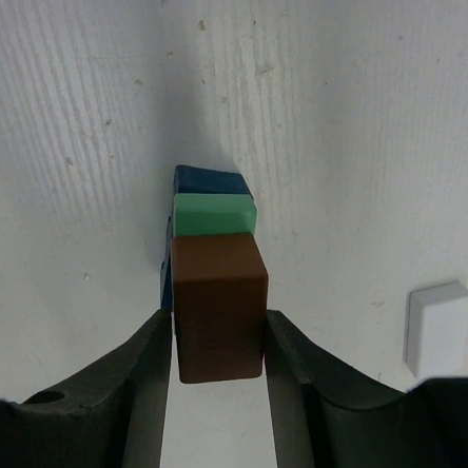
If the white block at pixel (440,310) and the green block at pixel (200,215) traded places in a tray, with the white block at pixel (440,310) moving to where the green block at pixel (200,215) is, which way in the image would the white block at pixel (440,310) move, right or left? Left
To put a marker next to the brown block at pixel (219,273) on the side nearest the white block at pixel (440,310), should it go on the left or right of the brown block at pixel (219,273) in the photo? Right
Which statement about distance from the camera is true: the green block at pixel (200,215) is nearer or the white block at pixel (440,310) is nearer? The green block is nearer
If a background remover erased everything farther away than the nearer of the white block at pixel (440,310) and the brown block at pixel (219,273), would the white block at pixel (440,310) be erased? Yes
